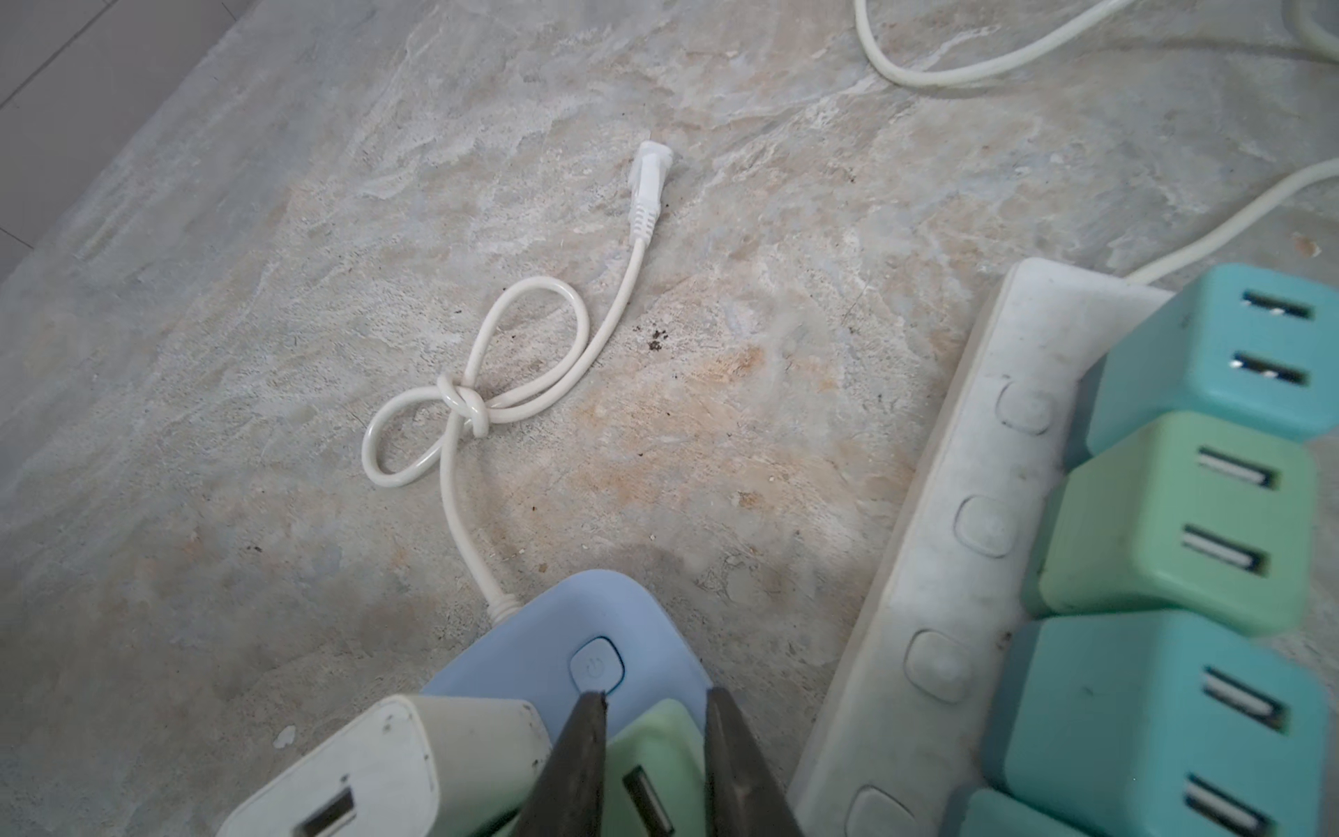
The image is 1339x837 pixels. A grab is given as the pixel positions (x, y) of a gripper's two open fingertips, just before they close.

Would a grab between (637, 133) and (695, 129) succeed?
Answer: No

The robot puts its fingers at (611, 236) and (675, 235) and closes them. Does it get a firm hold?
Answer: Yes

